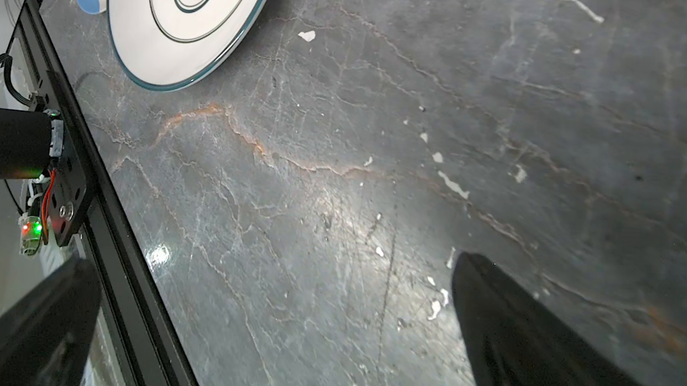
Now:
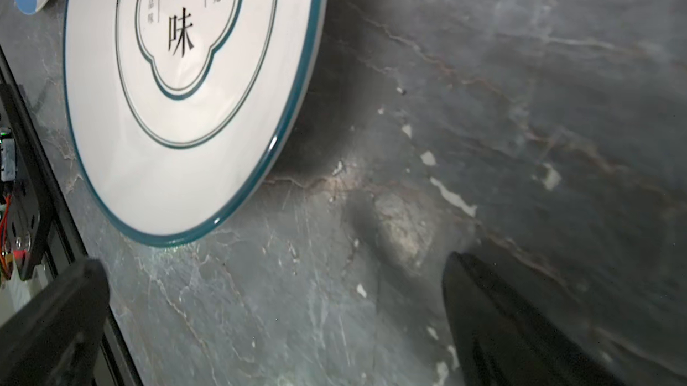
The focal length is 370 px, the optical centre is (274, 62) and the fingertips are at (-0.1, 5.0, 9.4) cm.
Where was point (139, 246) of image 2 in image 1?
[184, 218]
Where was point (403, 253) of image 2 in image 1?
[414, 224]
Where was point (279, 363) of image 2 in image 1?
[307, 309]
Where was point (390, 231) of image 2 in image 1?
[405, 208]
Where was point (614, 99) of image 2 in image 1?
[563, 125]
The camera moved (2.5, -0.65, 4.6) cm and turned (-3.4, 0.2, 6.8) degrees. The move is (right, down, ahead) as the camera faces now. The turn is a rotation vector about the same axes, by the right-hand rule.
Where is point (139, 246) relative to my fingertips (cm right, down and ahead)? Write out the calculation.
Same point in image 1: (184, 218)
Lens distortion: small
Without the rotation = (184, 218) rotated by (3.4, -0.2, -6.8) degrees = (202, 202)
Shift in x = 202 - 139 = 63 px
Pixels from centre = 202 - 274 = -72 px
Depth = (focal length * move right - pixels from centre * move ahead) / shift = (370 * 2.5 - (-72) * 4.6) / 63 = (925 - (-331.2)) / 63 = 1256.2 / 63 = 19.9 cm
Right of the camera ≈ -7.3 cm
Down from the camera ≈ 9.4 cm
Offset = (right, down, depth) - fingertips = (-7.3, 9.4, 19.9) - (-0.1, 5.0, 9.4) = (-7.2, 4.4, 10.5) cm
If I closed now, would that point be between the fingertips? no
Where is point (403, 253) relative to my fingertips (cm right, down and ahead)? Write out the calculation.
Same point in image 1: (414, 224)
Lens distortion: small
Without the rotation = (414, 224) rotated by (3.4, -0.2, -6.8) degrees = (426, 181)
Shift in y = 181 - 253 = -72 px
Pixels from centre = 181 - 62 = 119 px
Depth = (focal length * move down - pixels from centre * move ahead) / shift = (370 * (-0.65) - 119 * 4.6) / (-72) = (-240.5 - 547.4) / (-72) = -787.9 / (-72) = 10.9 cm
Right of the camera ≈ 3.8 cm
Down from the camera ≈ 5.3 cm
Offset = (right, down, depth) - fingertips = (3.8, 5.3, 10.9) - (-0.1, 5.0, 9.4) = (3.9, 0.3, 1.5) cm
If I closed now, would that point be between the fingertips? maybe
